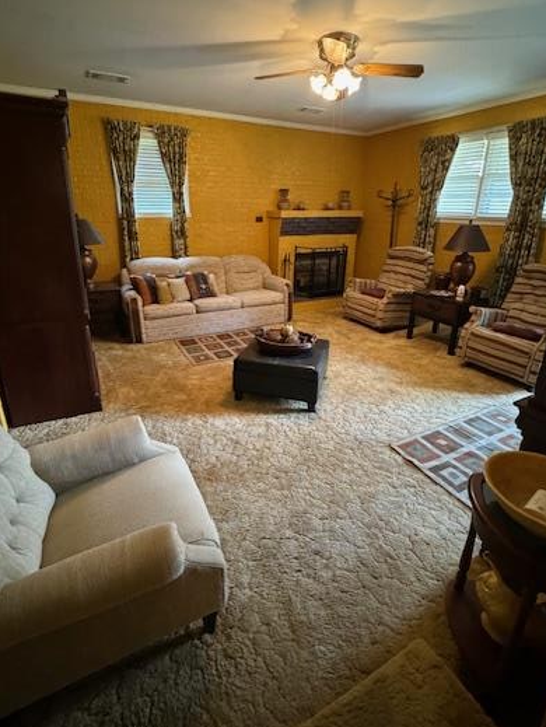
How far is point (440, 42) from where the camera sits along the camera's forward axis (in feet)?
8.76

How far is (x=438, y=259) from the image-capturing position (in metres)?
5.26

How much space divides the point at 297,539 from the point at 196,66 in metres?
3.96

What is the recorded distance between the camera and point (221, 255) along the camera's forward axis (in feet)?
18.2

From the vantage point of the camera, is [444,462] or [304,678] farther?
[444,462]

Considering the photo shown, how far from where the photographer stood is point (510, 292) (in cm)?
406

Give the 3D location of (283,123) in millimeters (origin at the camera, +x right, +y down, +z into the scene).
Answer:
(159, -3703, 5285)

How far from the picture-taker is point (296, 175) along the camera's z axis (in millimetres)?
5715

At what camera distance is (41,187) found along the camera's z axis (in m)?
2.26

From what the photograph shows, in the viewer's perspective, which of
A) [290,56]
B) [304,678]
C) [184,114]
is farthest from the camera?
[184,114]

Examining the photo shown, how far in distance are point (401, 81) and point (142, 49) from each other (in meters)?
2.51

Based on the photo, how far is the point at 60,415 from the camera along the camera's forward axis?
282 cm

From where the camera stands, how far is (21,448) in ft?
4.92

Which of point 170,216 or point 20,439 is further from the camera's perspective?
point 170,216

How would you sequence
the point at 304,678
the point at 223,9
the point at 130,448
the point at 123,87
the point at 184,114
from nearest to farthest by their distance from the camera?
the point at 304,678 → the point at 130,448 → the point at 223,9 → the point at 123,87 → the point at 184,114

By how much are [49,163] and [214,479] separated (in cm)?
228

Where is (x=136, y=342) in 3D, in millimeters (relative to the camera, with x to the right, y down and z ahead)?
(-1631, -275, 4299)

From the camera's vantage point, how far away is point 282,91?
12.7 feet

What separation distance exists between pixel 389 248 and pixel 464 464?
4.23 m

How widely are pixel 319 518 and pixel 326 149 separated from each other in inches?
231

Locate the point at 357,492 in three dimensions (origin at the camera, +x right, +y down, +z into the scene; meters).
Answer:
(0.49, 0.73, 2.20)

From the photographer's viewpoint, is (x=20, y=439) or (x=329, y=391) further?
(x=329, y=391)

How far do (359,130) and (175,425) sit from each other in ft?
19.0
